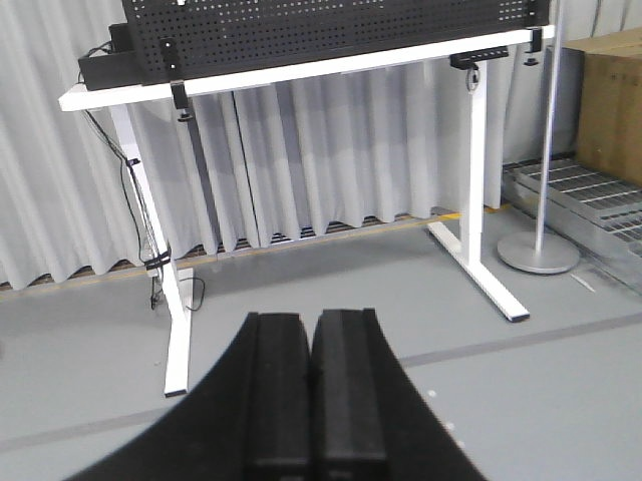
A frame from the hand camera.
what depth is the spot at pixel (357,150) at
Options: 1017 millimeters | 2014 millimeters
2014 millimeters
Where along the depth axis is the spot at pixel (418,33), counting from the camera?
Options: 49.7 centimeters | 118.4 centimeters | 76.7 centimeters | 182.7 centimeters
118.4 centimeters
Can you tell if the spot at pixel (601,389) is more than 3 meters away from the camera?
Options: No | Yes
No
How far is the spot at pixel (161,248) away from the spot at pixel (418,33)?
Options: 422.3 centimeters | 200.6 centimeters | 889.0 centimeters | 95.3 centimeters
95.3 centimeters
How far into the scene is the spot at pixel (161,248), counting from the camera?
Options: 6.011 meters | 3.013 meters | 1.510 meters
1.510 meters
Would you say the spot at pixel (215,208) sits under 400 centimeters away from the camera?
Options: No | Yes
Yes
